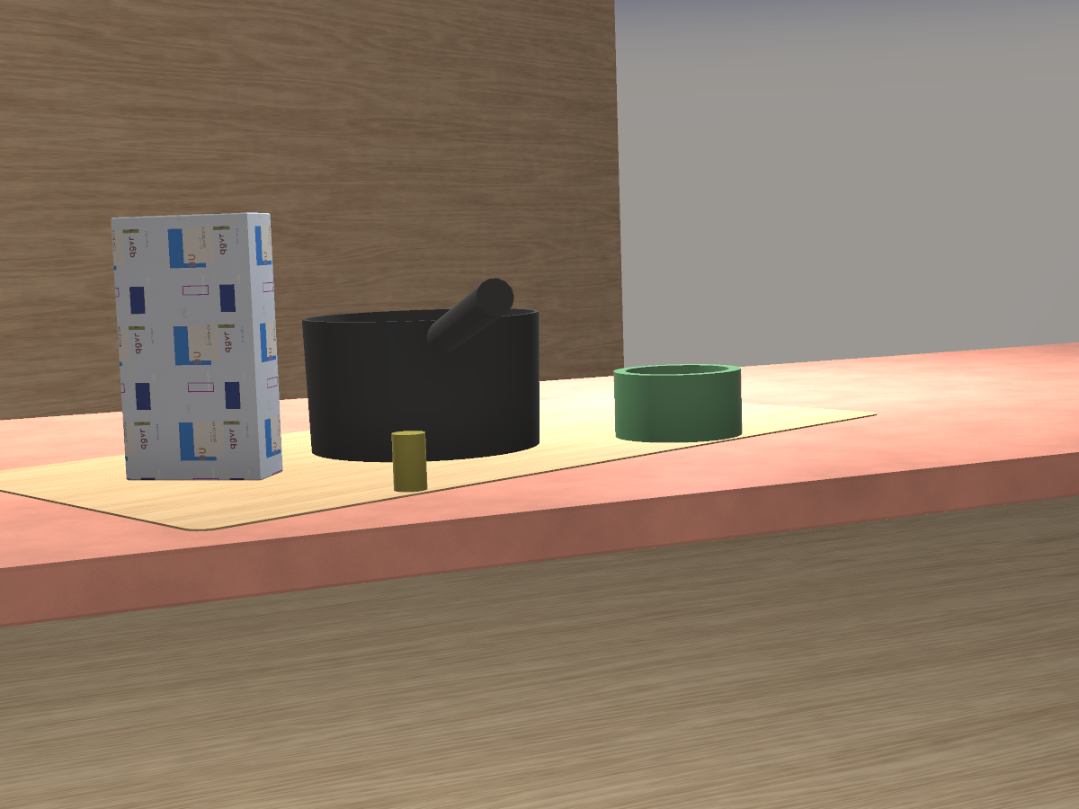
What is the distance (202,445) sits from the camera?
3.326 feet

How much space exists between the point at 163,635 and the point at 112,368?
3.697 feet

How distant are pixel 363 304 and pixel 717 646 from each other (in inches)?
90.56

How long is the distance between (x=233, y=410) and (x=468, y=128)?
4817 millimetres

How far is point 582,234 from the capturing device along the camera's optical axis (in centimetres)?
627.0

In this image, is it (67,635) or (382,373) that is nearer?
(382,373)

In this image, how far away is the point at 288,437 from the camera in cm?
123.1

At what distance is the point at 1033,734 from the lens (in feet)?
9.163

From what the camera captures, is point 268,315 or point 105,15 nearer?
point 268,315

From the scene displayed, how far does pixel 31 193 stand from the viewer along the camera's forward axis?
434.1 centimetres

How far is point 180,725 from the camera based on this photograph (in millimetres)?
3005

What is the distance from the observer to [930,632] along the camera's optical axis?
3.516 meters

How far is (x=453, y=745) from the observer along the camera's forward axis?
2.836 meters

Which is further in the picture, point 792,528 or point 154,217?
point 154,217

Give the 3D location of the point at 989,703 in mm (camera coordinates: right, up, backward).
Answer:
(844, -561, -2983)

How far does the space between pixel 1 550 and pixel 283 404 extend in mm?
699

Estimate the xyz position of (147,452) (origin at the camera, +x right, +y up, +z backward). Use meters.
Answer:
(-0.252, -0.031, -1.023)
